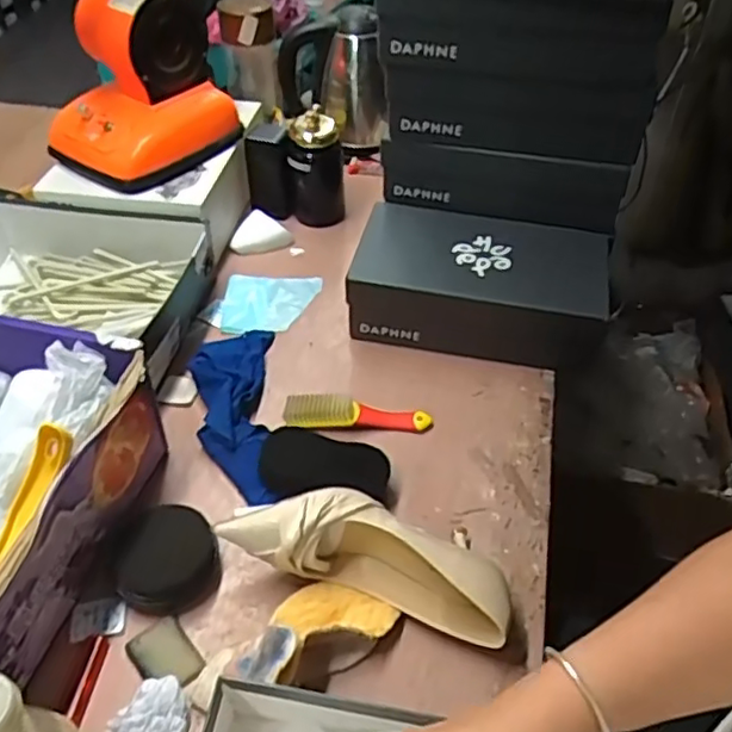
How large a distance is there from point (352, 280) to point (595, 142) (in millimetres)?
321

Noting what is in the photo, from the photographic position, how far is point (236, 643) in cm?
62.3

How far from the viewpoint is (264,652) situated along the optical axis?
57.6cm

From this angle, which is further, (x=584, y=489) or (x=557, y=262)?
(x=584, y=489)

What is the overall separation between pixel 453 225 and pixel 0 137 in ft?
2.54

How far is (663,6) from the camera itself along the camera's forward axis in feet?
2.36

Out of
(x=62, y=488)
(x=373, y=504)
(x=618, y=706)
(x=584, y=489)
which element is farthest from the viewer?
(x=584, y=489)

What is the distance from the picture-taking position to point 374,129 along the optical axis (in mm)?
1160

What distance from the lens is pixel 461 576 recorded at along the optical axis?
0.60 meters

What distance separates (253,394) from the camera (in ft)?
2.61

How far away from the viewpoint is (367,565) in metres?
0.66

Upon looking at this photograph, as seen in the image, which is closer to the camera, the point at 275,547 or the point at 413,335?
the point at 275,547

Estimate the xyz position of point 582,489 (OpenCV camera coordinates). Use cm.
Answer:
(38.0, 21.6, 125.9)

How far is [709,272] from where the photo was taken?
124.7cm

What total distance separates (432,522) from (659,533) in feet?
2.36

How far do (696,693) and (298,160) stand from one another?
78.9 centimetres

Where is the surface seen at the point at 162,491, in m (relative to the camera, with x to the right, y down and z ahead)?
(-0.207, 0.128, 0.748)

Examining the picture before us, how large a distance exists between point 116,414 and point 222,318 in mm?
298

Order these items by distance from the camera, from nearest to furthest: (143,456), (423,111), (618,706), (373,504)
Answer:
(618,706) → (373,504) → (143,456) → (423,111)

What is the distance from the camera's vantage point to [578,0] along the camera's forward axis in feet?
2.31

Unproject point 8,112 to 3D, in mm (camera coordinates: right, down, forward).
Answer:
(-610, -433, 1226)

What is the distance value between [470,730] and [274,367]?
0.52 meters

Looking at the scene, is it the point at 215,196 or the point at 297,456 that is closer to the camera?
the point at 297,456
